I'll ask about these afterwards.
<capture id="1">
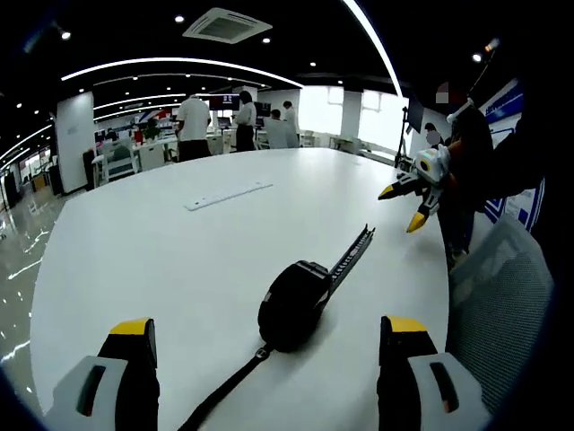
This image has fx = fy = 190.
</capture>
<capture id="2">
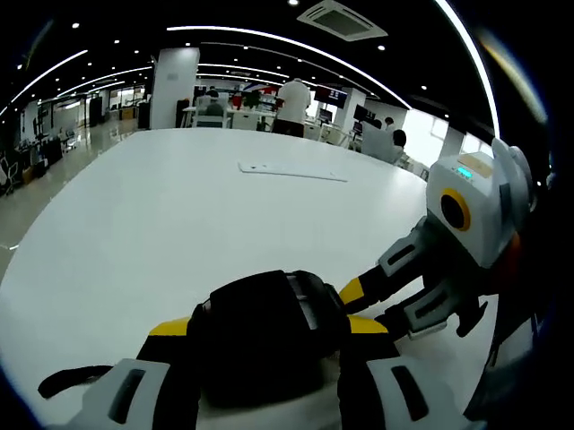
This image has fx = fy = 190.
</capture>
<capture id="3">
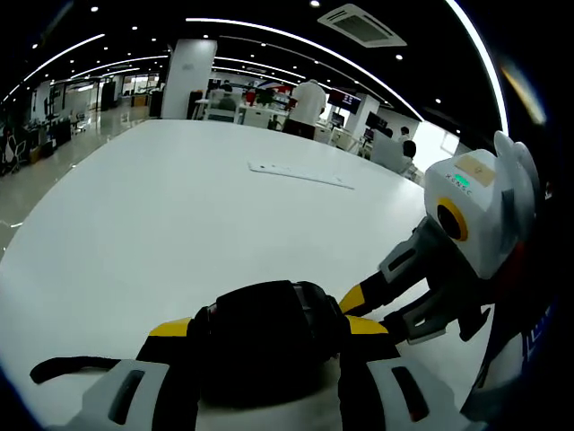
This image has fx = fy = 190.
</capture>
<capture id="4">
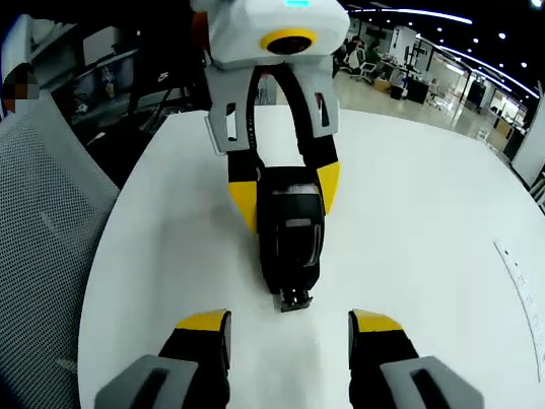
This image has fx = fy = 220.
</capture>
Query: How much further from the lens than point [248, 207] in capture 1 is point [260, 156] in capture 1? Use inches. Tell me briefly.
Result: 27.7 in more distance.
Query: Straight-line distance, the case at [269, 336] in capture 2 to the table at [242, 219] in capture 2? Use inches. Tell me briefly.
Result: My estimate is 7.7 in.
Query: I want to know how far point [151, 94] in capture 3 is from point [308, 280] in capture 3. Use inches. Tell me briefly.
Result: Roughly 237.7 in in a straight line.
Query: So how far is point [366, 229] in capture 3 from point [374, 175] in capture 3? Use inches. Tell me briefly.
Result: Estimated: 19.9 in.
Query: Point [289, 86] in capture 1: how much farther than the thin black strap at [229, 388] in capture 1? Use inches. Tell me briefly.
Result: Roughly 217.3 in farther from the camera.
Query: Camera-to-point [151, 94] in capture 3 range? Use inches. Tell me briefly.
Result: 132.9 in, roughly.
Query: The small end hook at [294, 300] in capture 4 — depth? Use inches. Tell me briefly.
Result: Estimated at 6.2 in.
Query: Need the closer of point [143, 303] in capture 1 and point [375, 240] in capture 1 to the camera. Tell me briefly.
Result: Closer: point [143, 303] in capture 1
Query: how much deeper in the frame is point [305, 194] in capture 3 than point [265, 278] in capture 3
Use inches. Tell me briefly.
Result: 6.6 in, approximately.
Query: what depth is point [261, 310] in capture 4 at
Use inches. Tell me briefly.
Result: 6.5 in from the camera.
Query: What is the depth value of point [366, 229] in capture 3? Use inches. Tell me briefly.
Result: Estimated at 12.5 in.
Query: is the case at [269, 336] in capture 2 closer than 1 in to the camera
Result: No
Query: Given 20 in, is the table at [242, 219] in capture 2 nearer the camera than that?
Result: Yes
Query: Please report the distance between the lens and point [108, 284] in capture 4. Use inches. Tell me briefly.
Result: Approximately 6.4 in.
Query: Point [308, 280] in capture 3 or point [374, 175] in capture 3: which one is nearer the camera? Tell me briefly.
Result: point [308, 280] in capture 3
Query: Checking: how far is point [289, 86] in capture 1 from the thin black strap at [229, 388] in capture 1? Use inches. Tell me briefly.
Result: About 305.6 in.
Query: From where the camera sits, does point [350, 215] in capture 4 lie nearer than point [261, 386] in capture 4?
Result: No
